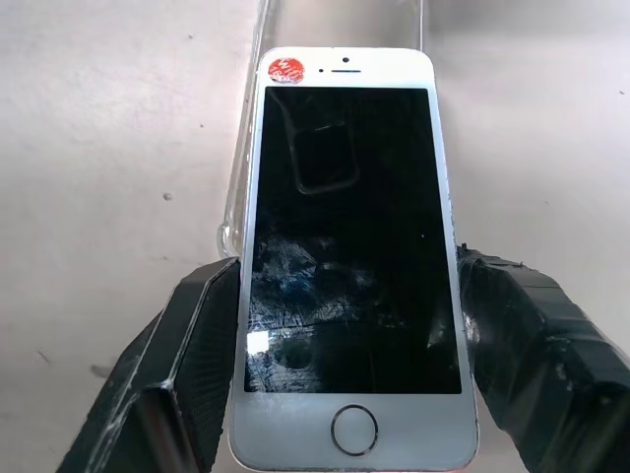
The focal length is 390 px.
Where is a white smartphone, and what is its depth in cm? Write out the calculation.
Pixel: (349, 247)
Opposite edges: (240, 258), (455, 260)
Span in the image = √((455 - 240)² + (260 - 258)²) = 215 px
Real span ≈ 5.1 cm
Distance from the camera = focal length × real span / span in the image = 390 × 5.1 / 215 = 9.3 cm
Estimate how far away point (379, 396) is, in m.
0.082
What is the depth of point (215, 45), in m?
0.132
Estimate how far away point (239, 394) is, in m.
0.082
